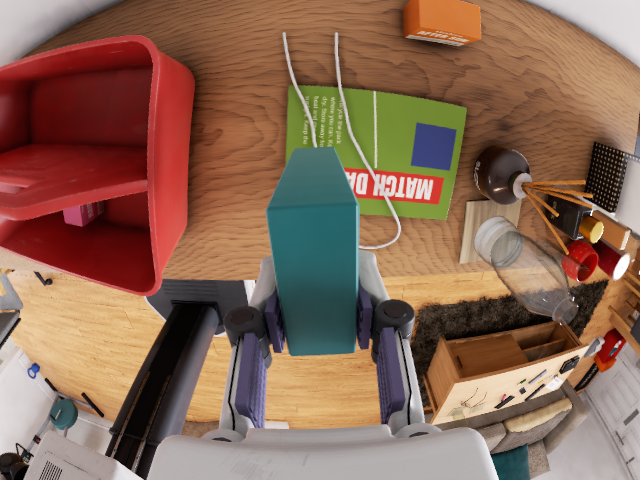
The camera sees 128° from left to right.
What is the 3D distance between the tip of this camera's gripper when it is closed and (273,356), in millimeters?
1746

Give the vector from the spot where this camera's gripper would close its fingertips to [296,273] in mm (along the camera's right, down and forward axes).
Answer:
(-8, -12, -35)

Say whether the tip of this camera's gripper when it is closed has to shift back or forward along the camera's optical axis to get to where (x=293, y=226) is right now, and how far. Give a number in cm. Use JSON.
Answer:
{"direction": "back", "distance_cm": 4.3}

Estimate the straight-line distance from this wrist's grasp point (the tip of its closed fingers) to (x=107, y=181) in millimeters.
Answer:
201

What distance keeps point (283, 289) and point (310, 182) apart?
0.043m

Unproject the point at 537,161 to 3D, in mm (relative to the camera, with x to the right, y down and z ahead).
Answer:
(312, -113, 319)

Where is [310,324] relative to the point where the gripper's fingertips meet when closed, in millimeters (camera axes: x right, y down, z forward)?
(-3, 10, -24)

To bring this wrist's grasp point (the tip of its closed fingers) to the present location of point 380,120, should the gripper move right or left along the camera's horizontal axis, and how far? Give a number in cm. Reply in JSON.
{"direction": "right", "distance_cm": 6.8}

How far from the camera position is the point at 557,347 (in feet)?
4.843

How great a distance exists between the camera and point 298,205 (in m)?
0.089

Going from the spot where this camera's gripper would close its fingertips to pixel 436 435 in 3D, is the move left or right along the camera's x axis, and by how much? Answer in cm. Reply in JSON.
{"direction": "right", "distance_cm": 2.4}

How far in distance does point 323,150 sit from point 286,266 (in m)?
0.109

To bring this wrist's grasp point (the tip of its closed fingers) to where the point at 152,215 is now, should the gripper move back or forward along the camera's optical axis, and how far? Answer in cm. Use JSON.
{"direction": "forward", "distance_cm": 9.3}

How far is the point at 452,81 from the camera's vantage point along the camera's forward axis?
0.915ft

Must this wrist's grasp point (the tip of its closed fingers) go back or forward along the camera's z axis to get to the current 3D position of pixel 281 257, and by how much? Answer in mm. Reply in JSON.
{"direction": "back", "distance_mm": 38}

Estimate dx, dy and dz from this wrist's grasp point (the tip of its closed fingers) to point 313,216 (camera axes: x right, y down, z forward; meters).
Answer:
(-0.002, -0.031, -0.045)

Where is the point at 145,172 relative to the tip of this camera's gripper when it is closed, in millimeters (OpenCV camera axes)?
(-160, -85, 91)

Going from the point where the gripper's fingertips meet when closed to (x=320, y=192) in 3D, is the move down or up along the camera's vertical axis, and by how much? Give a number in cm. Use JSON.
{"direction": "up", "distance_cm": 4.0}

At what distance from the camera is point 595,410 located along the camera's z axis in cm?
213.2

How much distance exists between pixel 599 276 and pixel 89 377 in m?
4.725
